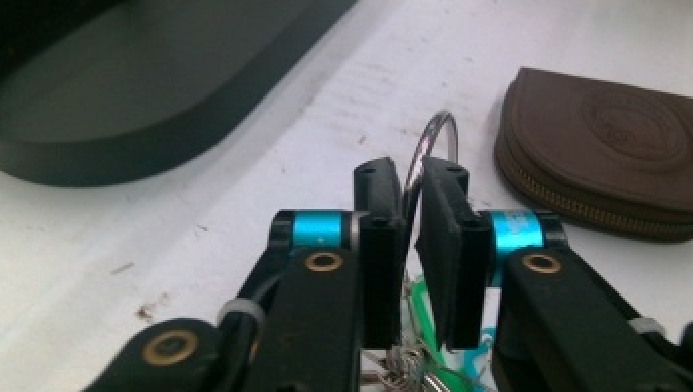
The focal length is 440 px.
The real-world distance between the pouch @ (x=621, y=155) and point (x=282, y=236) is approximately 172 mm.
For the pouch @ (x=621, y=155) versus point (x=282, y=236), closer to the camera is point (x=282, y=236).
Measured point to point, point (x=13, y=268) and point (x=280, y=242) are 154 mm apart.
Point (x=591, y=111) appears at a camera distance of 206 mm.
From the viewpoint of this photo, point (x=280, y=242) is 86 mm away.
